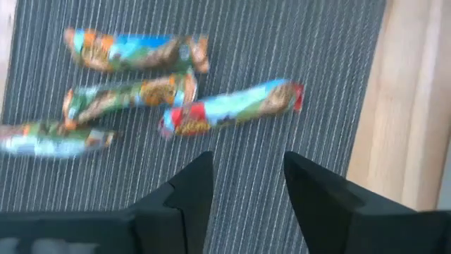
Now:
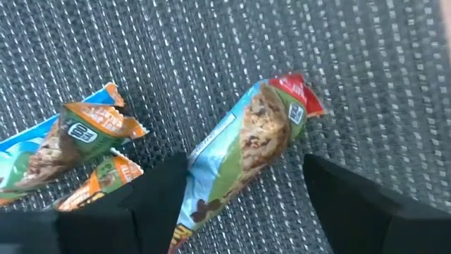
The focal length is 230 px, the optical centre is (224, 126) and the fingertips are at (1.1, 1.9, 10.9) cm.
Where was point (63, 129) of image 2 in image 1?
[177, 43]
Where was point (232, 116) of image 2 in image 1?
[263, 88]
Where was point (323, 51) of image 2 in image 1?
[310, 77]
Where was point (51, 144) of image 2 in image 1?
[167, 49]
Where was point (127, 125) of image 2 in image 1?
[202, 58]
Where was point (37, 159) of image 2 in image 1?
[154, 53]
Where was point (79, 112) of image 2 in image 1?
[188, 39]
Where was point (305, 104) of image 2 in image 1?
[296, 100]
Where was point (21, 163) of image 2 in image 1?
[140, 52]
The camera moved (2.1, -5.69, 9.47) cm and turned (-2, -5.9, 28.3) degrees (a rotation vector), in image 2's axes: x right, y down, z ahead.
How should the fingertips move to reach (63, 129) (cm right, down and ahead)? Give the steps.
Match in image 1: (177, 43)
Lens distortion: small
With the camera's turn undone = (177, 43) rotated by (2, 5.9, -28.3) degrees = (165, 63)
Shift in x = 165 - 63 = 102 px
Pixels from centre = 165 - 224 = -59 px
Depth = (focal length * move right - pixels from centre * move ahead) / shift = (230 * 2.1 - (-59) * 9.47) / 102 = (483 - (-558.73)) / 102 = 1041.73 / 102 = 10.2 cm
Right of the camera = (x - centre x) * depth / focal length = (63 - 224) * 10.2 / 230 = -7.1 cm
Down from the camera = (y - centre y) * depth / focal length = (129 - 126) * 10.2 / 230 = 0.1 cm
From the fingertips = (right, down, depth) - fingertips = (-7.1, 0.1, 10.2) - (1.1, 1.9, 10.9) = (-8.2, -1.8, -0.7) cm
Is that point where the fingertips would close? no
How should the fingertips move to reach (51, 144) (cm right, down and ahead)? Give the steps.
Match in image 1: (167, 49)
Lens distortion: small
With the camera's turn undone = (167, 49) rotated by (2, 5.9, -28.3) degrees = (159, 73)
Shift in x = 159 - 51 = 108 px
Pixels from centre = 159 - 224 = -65 px
Depth = (focal length * move right - pixels from centre * move ahead) / shift = (230 * 2.1 - (-65) * 9.47) / 108 = (483 - (-615.55)) / 108 = 1098.55 / 108 = 10.2 cm
Right of the camera = (x - centre x) * depth / focal length = (51 - 224) * 10.2 / 230 = -7.7 cm
Down from the camera = (y - centre y) * depth / focal length = (144 - 126) * 10.2 / 230 = 0.8 cm
From the fingertips = (right, down, depth) - fingertips = (-7.7, 0.8, 10.2) - (1.1, 1.9, 10.9) = (-8.8, -1.1, -0.7) cm
Is that point where the fingertips would close? no
